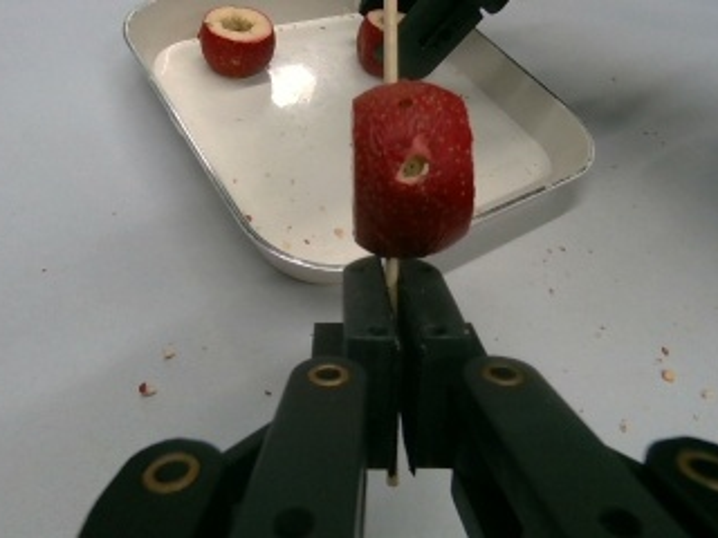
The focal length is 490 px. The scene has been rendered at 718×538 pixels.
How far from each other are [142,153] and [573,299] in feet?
0.524

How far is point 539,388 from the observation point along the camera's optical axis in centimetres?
6.6

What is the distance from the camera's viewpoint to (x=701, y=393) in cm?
16.1

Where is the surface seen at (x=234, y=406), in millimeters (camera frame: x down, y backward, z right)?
(36, -126, -33)

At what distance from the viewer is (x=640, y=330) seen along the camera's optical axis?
6.73 inches

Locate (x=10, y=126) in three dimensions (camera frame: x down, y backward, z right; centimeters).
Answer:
(-5.0, -16.3, -12.1)

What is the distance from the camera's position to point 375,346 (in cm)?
7.6

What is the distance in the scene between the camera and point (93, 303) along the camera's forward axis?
0.133 meters

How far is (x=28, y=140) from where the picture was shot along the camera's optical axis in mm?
161

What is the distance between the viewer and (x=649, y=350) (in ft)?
0.547

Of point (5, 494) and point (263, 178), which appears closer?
point (5, 494)

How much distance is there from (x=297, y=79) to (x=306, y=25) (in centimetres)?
4.5

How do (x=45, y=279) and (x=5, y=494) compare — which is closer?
(x=5, y=494)

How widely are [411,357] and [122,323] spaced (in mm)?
91

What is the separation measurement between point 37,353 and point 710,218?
25.8cm

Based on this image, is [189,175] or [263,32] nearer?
[189,175]

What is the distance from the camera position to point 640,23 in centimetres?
32.1
